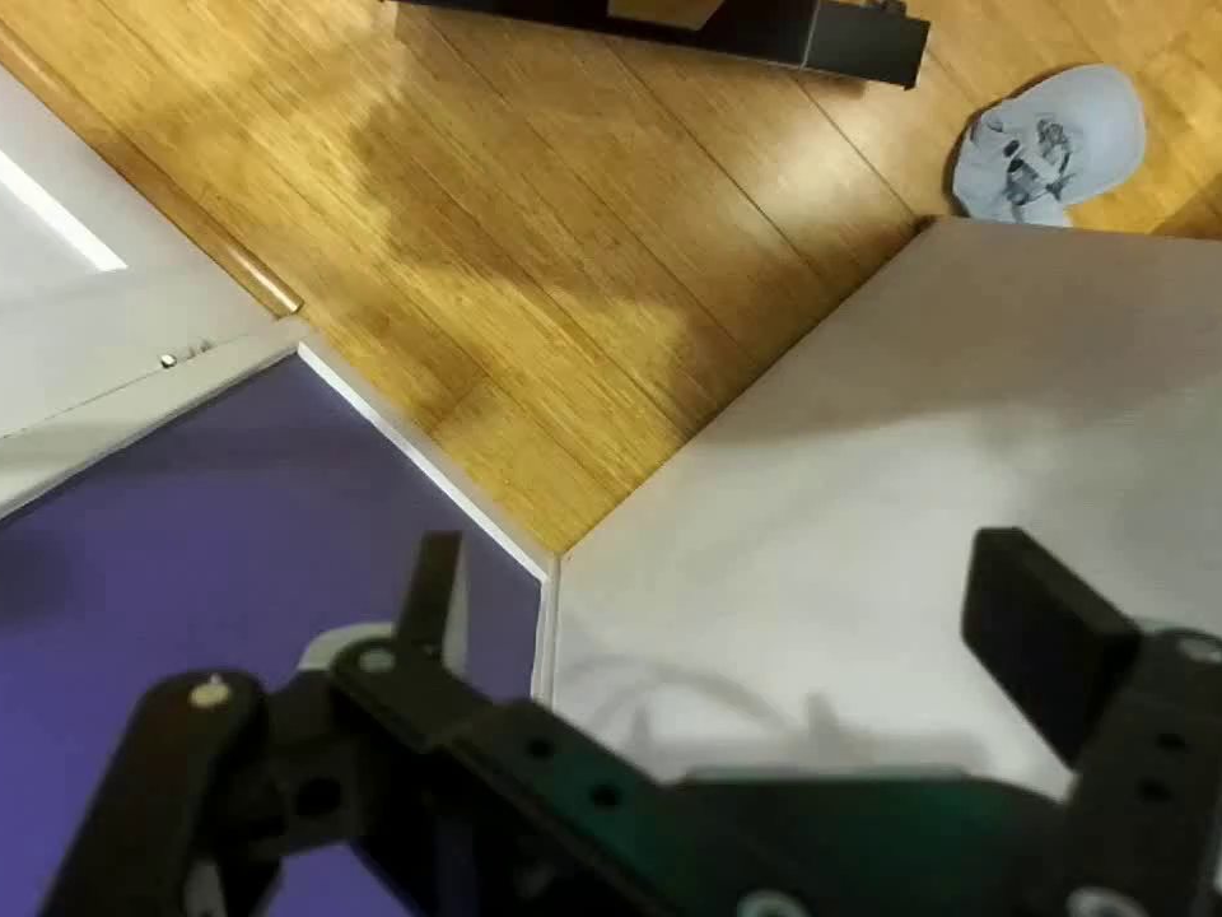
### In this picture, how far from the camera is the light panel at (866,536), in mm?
645

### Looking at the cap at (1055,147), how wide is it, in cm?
12.0

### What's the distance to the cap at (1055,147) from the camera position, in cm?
86.8

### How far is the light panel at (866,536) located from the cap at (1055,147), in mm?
483

